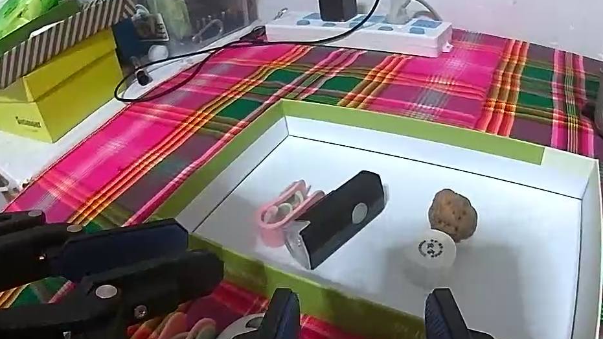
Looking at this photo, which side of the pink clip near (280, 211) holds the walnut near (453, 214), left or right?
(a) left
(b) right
b
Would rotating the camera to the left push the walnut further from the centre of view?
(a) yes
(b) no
a
